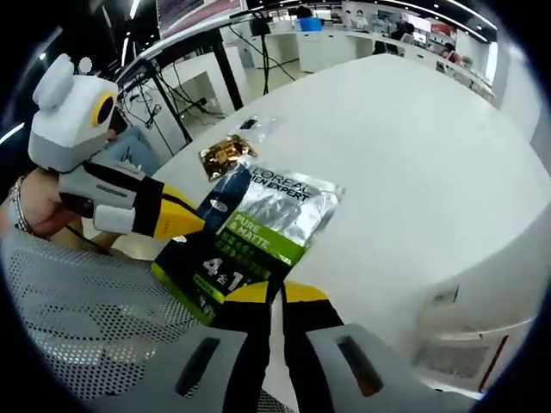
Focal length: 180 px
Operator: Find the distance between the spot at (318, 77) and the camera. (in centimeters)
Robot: I'd estimate 33.6 cm.
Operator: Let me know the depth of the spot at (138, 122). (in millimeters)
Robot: I'd estimate 1009 mm.
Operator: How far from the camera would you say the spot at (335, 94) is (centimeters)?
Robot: About 27.0 cm.
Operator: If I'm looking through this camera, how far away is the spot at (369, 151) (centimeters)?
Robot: It's 18.0 cm away.
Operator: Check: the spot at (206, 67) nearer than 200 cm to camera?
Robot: Yes
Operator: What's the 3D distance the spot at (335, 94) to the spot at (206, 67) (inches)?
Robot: Around 62.8 in.
